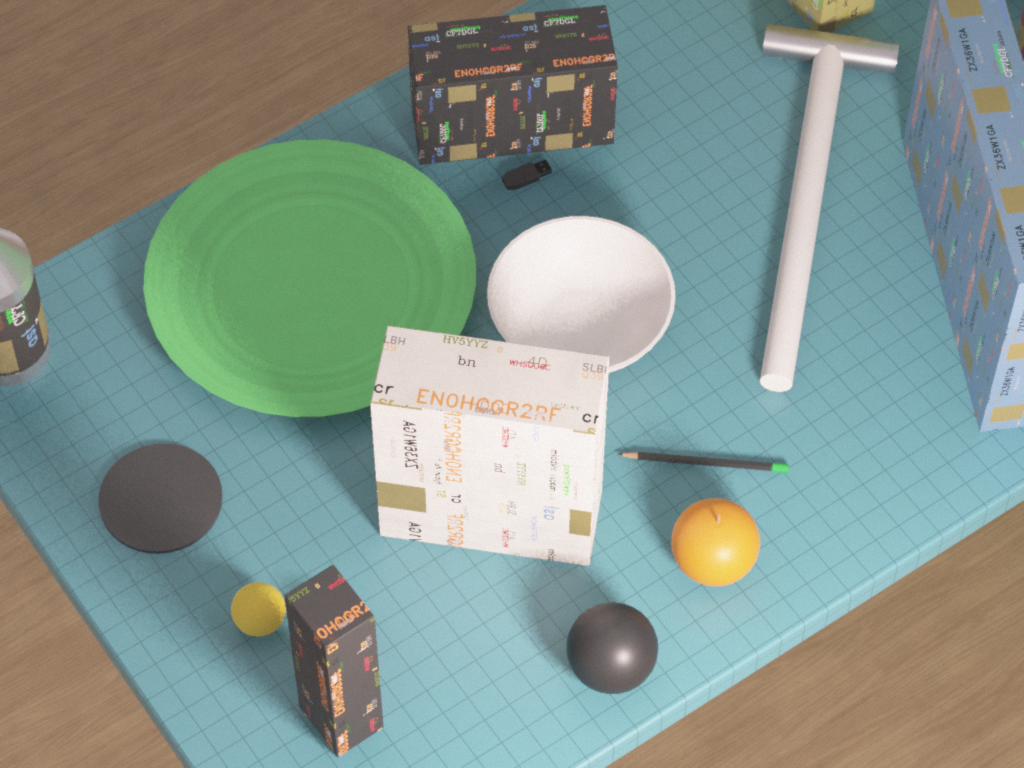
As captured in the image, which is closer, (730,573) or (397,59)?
(730,573)

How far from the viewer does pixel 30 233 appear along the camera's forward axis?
3.548m

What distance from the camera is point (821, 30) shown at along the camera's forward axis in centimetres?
249.7

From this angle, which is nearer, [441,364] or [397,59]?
[441,364]

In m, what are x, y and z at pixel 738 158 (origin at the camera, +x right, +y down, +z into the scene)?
(0.184, -0.183, 2.441)

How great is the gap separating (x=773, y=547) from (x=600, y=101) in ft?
1.301

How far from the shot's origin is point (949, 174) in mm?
2298

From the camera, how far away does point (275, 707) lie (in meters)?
2.184

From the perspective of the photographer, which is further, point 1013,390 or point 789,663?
point 789,663

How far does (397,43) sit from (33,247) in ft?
1.709

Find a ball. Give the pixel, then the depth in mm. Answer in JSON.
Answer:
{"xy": [258, 609], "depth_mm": 2183}

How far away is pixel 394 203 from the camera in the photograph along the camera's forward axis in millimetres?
2403

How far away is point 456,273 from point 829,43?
14.84 inches

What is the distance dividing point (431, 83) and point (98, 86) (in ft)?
4.561

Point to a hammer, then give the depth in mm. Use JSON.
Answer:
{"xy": [809, 176], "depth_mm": 2401}

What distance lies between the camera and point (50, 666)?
10.671 ft

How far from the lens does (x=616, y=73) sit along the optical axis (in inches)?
93.18

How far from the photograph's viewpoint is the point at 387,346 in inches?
83.29

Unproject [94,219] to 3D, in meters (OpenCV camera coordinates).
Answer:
(-0.495, -0.195, 3.559)
